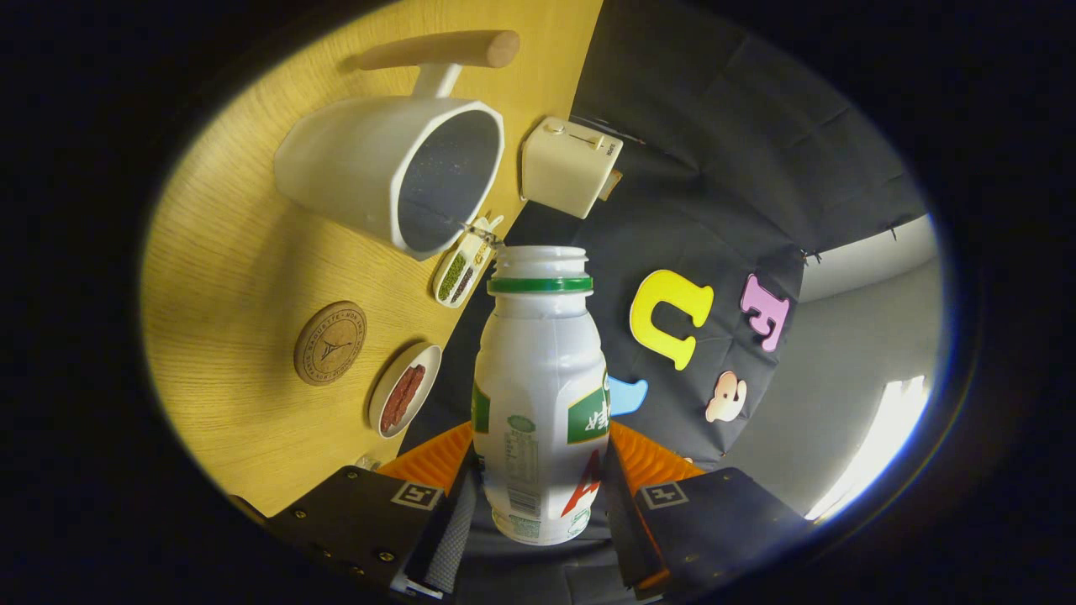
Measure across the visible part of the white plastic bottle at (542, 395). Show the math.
Real size ≈ 5.2 cm
Edge pixels: (472, 395), (608, 395)
Apparent size = 608 − 472 = 136 px
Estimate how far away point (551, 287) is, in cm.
9.1
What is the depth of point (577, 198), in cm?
55.7
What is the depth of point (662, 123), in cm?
80.4
